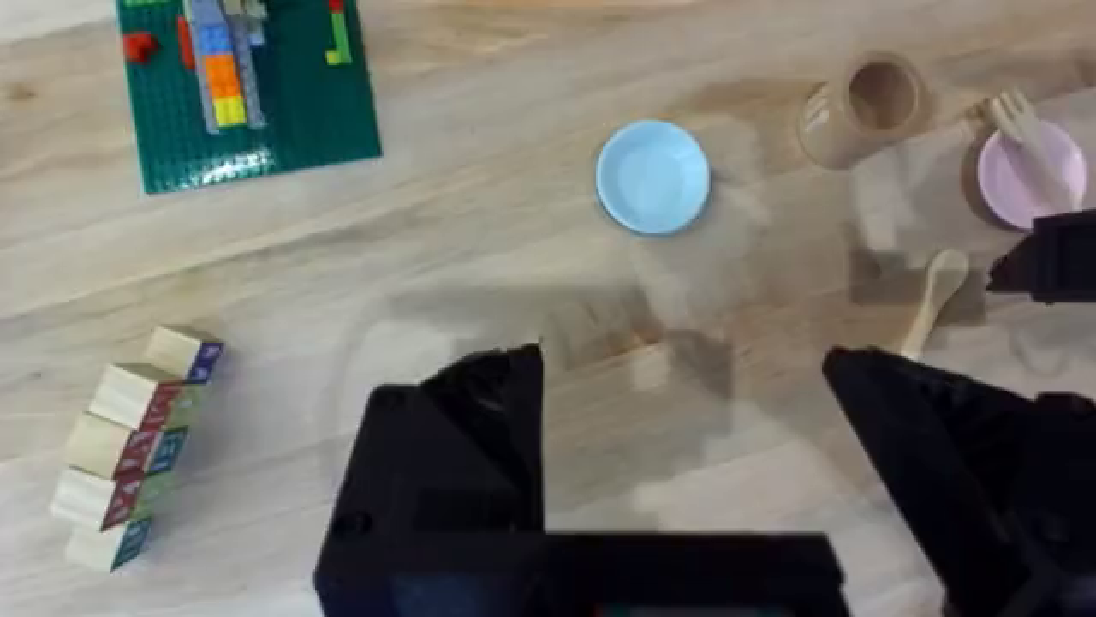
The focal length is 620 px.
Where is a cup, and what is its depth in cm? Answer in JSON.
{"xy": [865, 110], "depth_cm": 42.8}
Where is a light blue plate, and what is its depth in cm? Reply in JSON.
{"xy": [653, 161], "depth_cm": 44.1}
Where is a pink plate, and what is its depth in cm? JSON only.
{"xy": [1011, 187], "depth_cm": 45.1}
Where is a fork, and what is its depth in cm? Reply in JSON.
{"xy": [1014, 117], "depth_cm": 44.3}
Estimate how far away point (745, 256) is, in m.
0.445
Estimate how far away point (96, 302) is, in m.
0.421
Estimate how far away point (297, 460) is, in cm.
42.0
